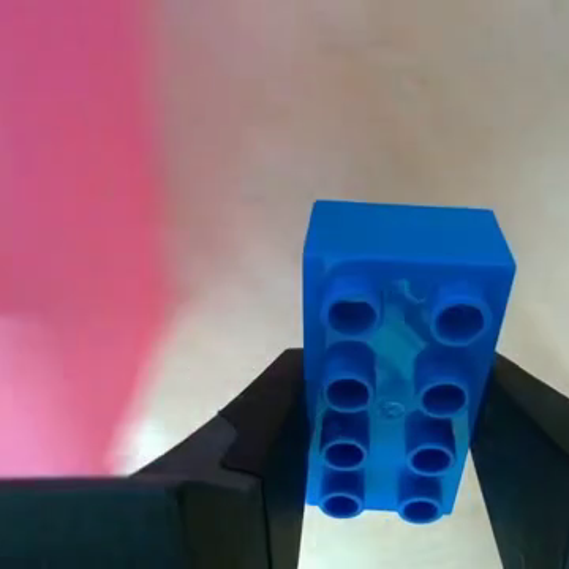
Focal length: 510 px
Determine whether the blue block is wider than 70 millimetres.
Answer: no
